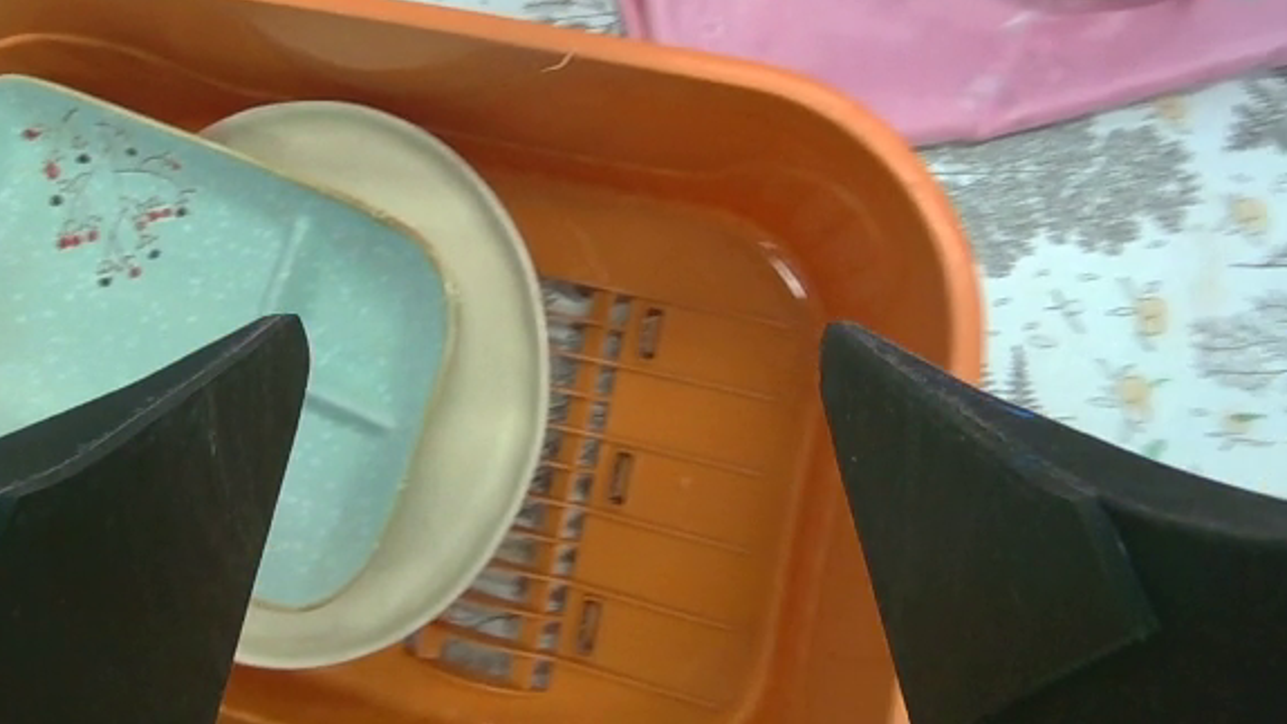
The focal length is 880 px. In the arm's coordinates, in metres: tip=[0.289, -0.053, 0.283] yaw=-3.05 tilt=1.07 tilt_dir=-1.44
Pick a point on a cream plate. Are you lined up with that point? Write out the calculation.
Cream plate: at (483, 438)
Where the gripper would land, going straight down: (613, 378)
Gap right in the picture: about -0.041 m
Gap up in the picture: about -0.022 m
Picture right, in the arm's axes = (cos(yaw), sin(yaw)) = (cos(-3.05), sin(-3.05)) = (-0.996, -0.091)
Picture up, in the arm's axes = (-sin(yaw), cos(yaw)) = (0.091, -0.996)
Move = gap right * picture right + gap up * picture up = -0.041 * (-0.996, -0.091) + (-0.022) * (0.091, -0.996) = (0.039, 0.026) m
Goal = tip + move = (0.289, -0.053) + (0.039, 0.026) = (0.328, -0.027) m
Distance to move = sqrt(0.039^2 + 0.026^2) = 0.047 m
Lined up (within 0.02 m)? 0.047 >= 0.02, so no
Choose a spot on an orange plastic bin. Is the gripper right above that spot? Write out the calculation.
Orange plastic bin: at (671, 608)
Where the gripper would land, going straight down: (613, 378)
Gap right in the picture: about 0.024 m
Gap up in the picture: about -0.096 m
Picture right, in the arm's axes = (cos(yaw), sin(yaw)) = (cos(-3.05), sin(-3.05)) = (-0.996, -0.091)
Picture up, in the arm's axes = (-sin(yaw), cos(yaw)) = (0.091, -0.996)
Move = gap right * picture right + gap up * picture up = 0.024 * (-0.996, -0.091) + (-0.096) * (0.091, -0.996) = (-0.033, 0.093) m
Goal = tip + move = (0.289, -0.053) + (-0.033, 0.093) = (0.256, 0.040) m
Distance to move = sqrt((-0.033)^2 + 0.093^2) = 0.099 m
Lined up (within 0.02 m)? 0.099 >= 0.02, so no
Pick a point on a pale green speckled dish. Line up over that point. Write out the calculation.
Pale green speckled dish: at (79, 243)
Where the gripper would land, going straight down: (613, 378)
Gap right in the picture: about -0.196 m
Gap up in the picture: about 0.047 m
Picture right, in the arm's axes = (cos(yaw), sin(yaw)) = (cos(-3.05), sin(-3.05)) = (-0.996, -0.091)
Picture up, in the arm's axes = (-sin(yaw), cos(yaw)) = (0.091, -0.996)
Move = gap right * picture right + gap up * picture up = -0.196 * (-0.996, -0.091) + 0.047 * (0.091, -0.996) = (0.199, -0.029) m
Goal = tip + move = (0.289, -0.053) + (0.199, -0.029) = (0.488, -0.082) m
Distance to move = sqrt(0.199^2 + (-0.029)^2) = 0.201 m
Lined up before moving (within 0.02 m)? 0.201 >= 0.02, so no
